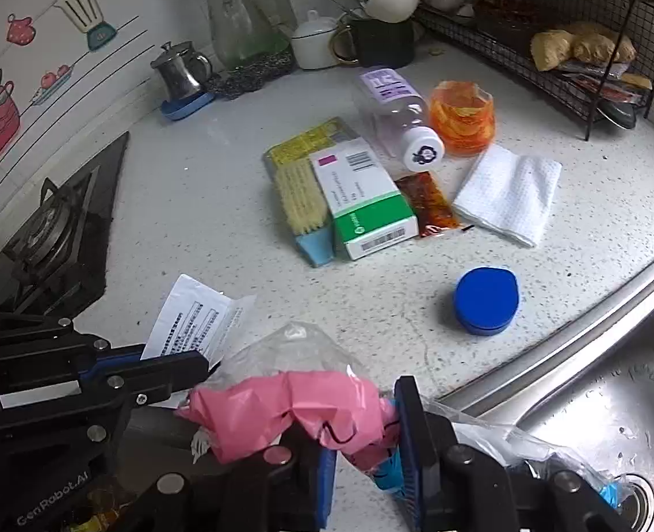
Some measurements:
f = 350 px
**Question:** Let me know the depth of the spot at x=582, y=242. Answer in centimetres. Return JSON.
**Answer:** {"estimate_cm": 22.9}

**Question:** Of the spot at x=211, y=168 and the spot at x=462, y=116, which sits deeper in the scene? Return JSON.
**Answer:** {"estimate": "spot at x=211, y=168"}

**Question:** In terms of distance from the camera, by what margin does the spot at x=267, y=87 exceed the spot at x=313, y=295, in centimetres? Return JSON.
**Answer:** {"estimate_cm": 23.5}

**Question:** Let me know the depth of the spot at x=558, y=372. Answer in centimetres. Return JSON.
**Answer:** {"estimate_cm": 18.8}

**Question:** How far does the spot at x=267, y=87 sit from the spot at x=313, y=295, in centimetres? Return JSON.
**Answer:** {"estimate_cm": 39.8}

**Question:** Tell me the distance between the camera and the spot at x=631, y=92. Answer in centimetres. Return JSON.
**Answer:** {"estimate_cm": 23.2}

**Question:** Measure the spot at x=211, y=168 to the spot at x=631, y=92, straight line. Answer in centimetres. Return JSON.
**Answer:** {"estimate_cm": 49.8}

